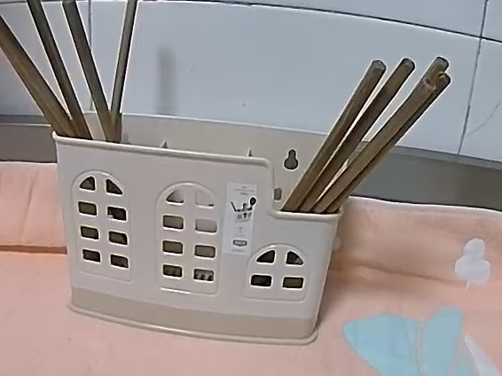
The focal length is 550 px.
**Ignore everything else; how wide is the white holder near [182, 237], in mm? Answer in JSON.**
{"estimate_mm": 186}

**Say the depth of the white holder near [182, 237]. (in mm) Answer in JSON.**
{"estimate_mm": 361}

